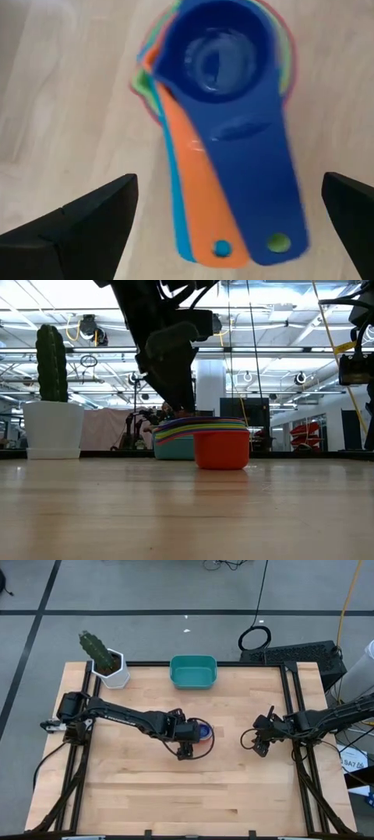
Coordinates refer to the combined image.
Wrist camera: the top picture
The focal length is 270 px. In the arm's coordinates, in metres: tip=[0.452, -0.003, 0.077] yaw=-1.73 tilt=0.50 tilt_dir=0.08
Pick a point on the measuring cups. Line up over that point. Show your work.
Measuring cups: at (218, 63)
Spot straight below the gripper: (233, 187)
Offset right in the picture ≈ -0.007 m
Offset up in the picture ≈ 0.060 m
Picture right, in the arm's axes = (cos(yaw), sin(yaw)) = (cos(-1.73), sin(-1.73)) = (-0.159, -0.987)
Picture up, in the arm's axes = (-sin(yaw), cos(yaw)) = (0.987, -0.159)
Move = offset right × picture right + offset up × picture up = -0.007 × (-0.159, -0.987) + 0.060 × (0.987, -0.159) = (0.060, -0.003) m
Target = tip + move = (0.452, -0.003) + (0.060, -0.003) = (0.512, -0.006) m
Distance to move = √(0.060² + (-0.003)²) = 0.060 m
Lined up to begin with (within 0.02 m)? 0.060 ≥ 0.02, so no
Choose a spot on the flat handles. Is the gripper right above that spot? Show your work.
Flat handles: at (231, 198)
Spot straight below the gripper: (233, 187)
Offset right in the picture ≈ -0.001 m
Offset up in the picture ≈ -0.004 m
Picture right, in the arm's axes = (cos(yaw), sin(yaw)) = (cos(-1.73), sin(-1.73)) = (-0.159, -0.987)
Picture up, in the arm's axes = (-sin(yaw), cos(yaw)) = (0.987, -0.159)
Move = offset right × picture right + offset up × picture up = -0.001 × (-0.159, -0.987) + (-0.004) × (0.987, -0.159) = (-0.004, 0.002) m
Target = tip + move = (0.452, -0.003) + (-0.004, 0.002) = (0.448, -0.001) m
Distance to move = √((-0.004)² + 0.002²) = 0.004 m
Lined up (within 0.02 m)? 0.004 < 0.02, so yes
